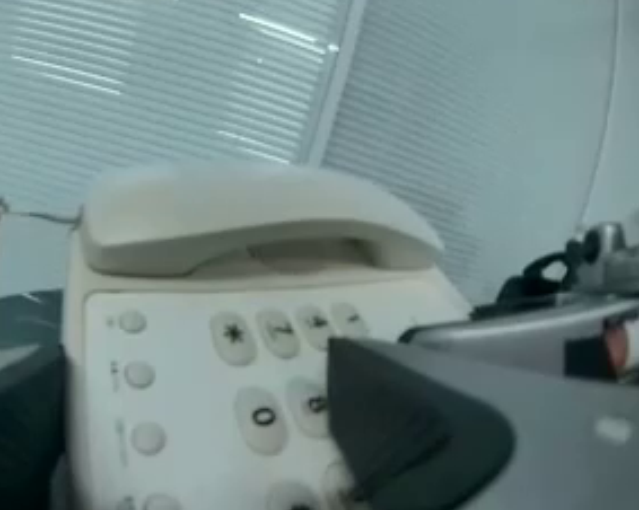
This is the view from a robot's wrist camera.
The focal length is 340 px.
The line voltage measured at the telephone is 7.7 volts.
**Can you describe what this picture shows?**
A cream-coloured push-button telephone with its handset in place is seen between dark gripper fingers, with slatted blinds behind it.

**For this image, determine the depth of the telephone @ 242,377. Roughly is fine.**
roughly 102 mm

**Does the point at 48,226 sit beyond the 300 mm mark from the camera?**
yep

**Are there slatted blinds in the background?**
Yes, slatted blinds are visible in the background.

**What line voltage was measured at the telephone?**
The line voltage measured at the telephone was 7.7 volts.

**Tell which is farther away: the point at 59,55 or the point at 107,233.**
the point at 59,55

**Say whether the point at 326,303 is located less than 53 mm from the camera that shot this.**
nope

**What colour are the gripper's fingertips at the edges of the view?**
Dark grey or black

